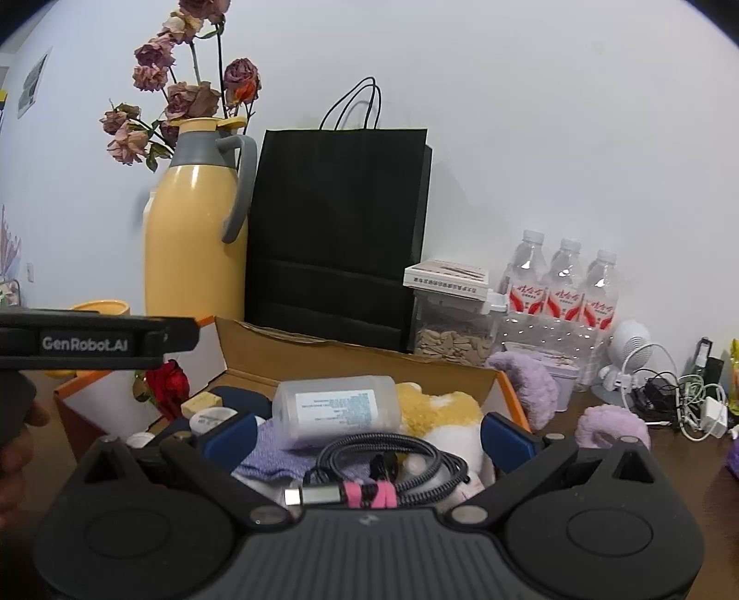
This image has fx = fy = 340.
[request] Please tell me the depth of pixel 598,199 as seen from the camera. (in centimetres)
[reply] About 42.8 centimetres
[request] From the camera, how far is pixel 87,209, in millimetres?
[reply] About 714 millimetres
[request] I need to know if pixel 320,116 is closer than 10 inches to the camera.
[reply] No
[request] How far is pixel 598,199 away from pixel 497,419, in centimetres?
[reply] About 50.4 centimetres
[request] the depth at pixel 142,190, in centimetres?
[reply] About 64.2 centimetres
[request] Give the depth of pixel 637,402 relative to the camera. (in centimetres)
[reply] About 43.2 centimetres
